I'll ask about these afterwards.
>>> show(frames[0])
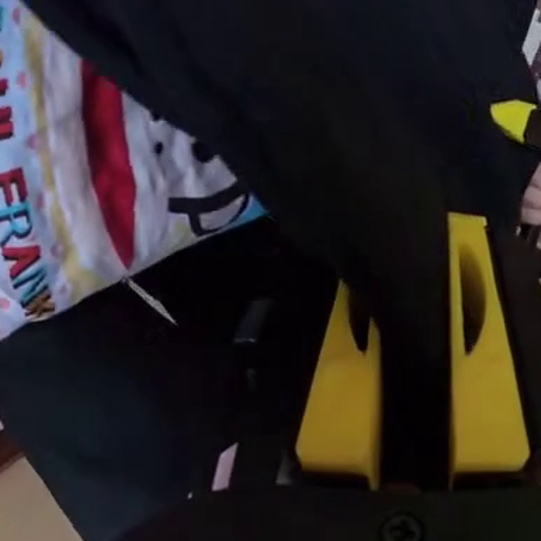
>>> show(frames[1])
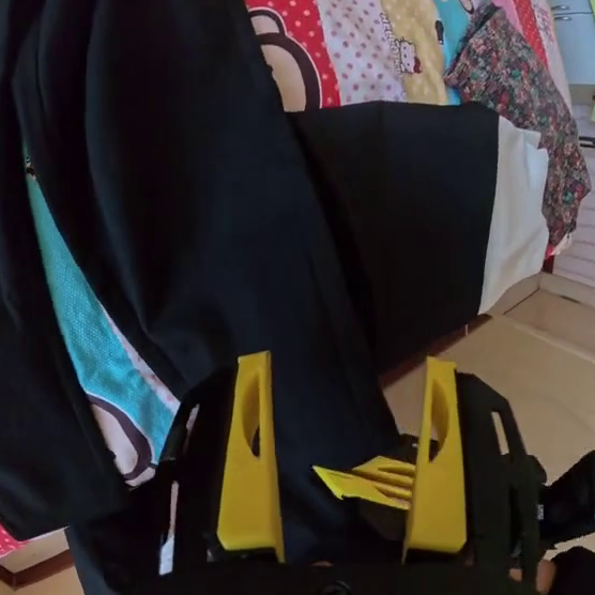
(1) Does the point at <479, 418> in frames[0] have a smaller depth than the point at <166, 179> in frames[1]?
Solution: Yep.
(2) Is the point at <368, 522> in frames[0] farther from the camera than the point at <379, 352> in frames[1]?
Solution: Nope.
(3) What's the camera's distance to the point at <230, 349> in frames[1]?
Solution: 32.6 cm.
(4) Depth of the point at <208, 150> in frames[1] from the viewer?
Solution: 29.8 cm.
